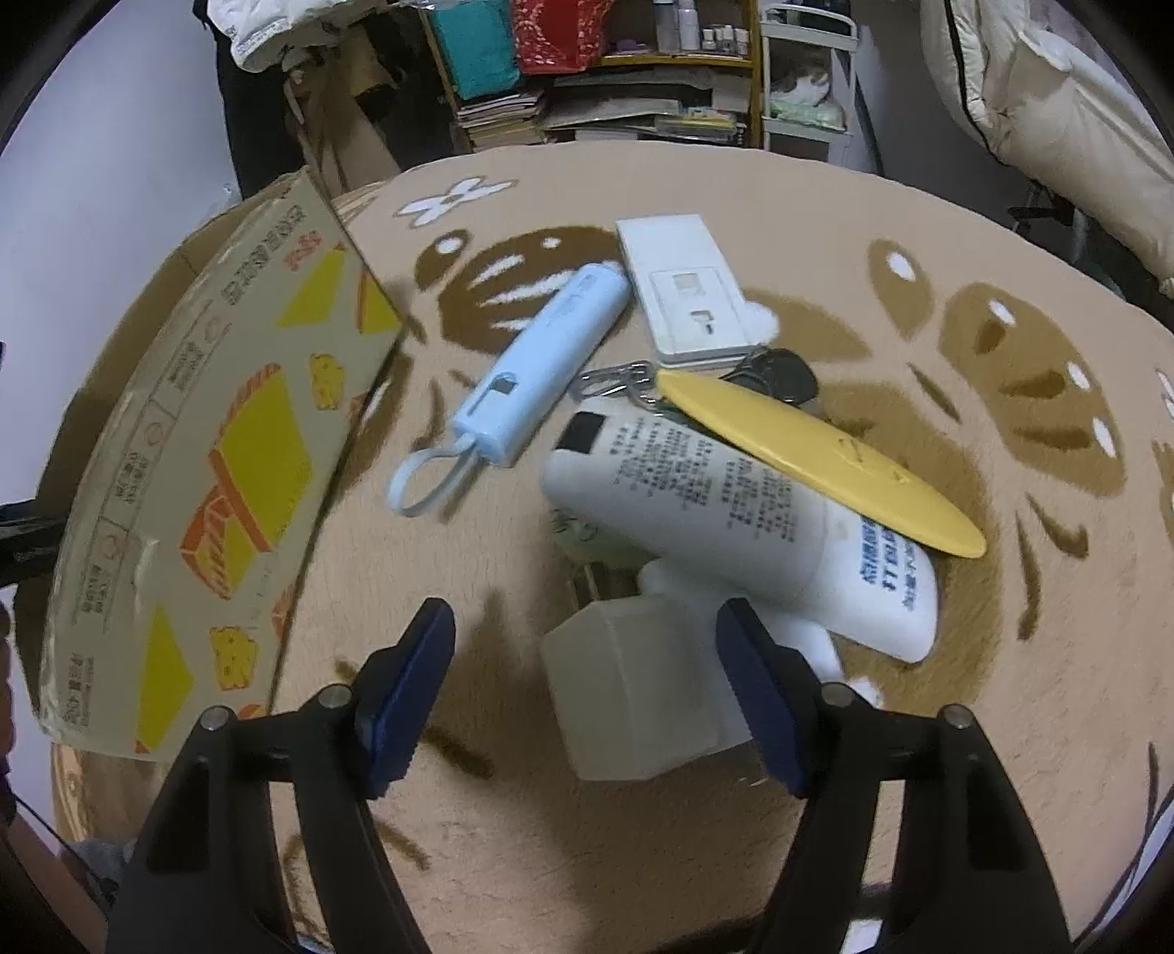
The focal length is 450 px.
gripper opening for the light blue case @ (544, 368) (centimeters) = 3.1
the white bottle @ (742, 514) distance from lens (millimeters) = 113
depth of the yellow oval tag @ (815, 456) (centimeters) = 12.9
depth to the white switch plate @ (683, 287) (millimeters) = 197
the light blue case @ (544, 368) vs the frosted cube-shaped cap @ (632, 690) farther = light blue case
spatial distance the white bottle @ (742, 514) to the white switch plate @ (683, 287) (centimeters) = 13.2
